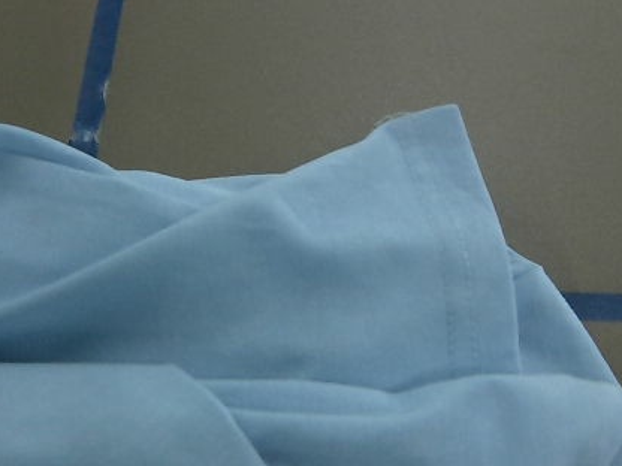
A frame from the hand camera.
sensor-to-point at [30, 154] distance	22 centimeters
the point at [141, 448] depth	17 centimeters
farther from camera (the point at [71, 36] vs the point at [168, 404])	the point at [71, 36]
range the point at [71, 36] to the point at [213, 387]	16 centimeters
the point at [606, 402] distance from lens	19 centimeters
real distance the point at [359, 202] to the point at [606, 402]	9 centimeters
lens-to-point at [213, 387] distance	19 centimeters
